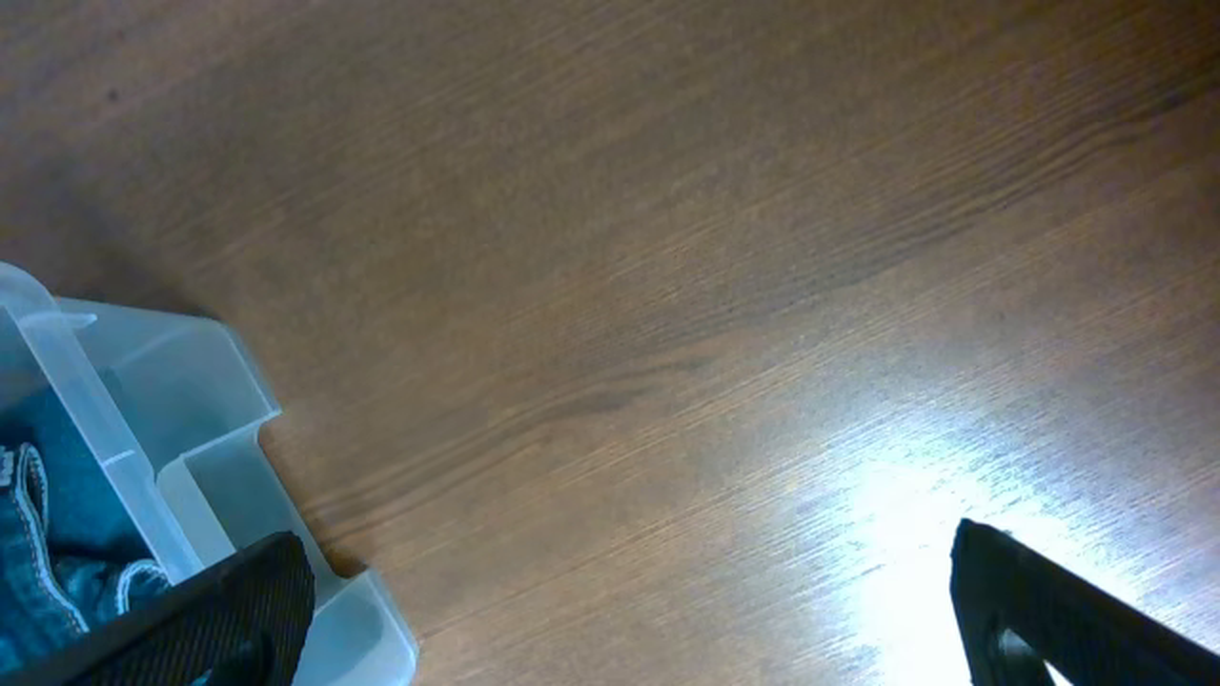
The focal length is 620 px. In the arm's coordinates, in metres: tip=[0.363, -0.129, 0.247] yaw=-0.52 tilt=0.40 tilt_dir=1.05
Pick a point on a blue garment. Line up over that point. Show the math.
Blue garment: pixel (65, 591)
Where the gripper would land: (606, 391)
Gap right in the image ~ -0.310 m
Gap up in the image ~ -0.119 m
Image right, in the arm's axes = (cos(yaw), sin(yaw)) = (cos(-0.52), sin(-0.52)) = (0.868, -0.497)
Image up, in the arm's axes = (-sin(yaw), cos(yaw)) = (0.497, 0.868)
Move = gap right * image right + gap up * image up = -0.310 * (0.868, -0.497) + (-0.119) * (0.497, 0.868) = (-0.328, 0.051) m
New position = tip + move = (0.363, -0.129) + (-0.328, 0.051) = (0.035, -0.078) m
Length of the move = sqrt((-0.328)**2 + 0.051**2) = 0.332 m
Lined up before moving (within 0.02 m)? 0.332 >= 0.02, so no
